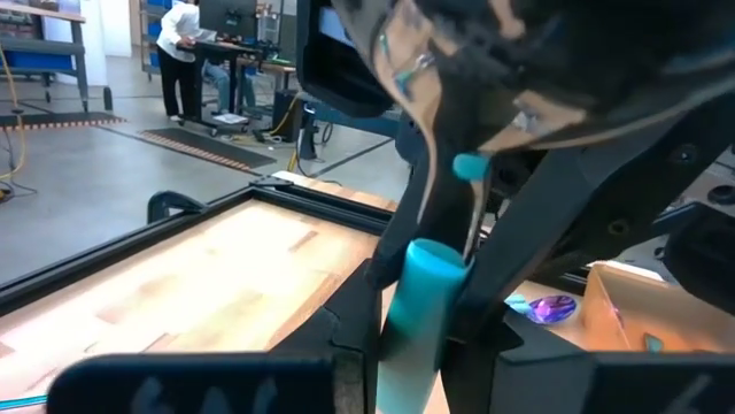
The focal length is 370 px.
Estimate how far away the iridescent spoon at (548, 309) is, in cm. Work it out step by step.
Physical size: about 5.4 cm
Edge pixels: (533, 309), (574, 309)
Size in the image = 574 - 533 = 41 px
Distance = focal length * physical size / size in the image = 370 * 5.4 / 41 = 48.7 cm
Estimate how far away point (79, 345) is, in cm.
30.9
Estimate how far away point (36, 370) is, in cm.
28.2
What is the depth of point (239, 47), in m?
3.895
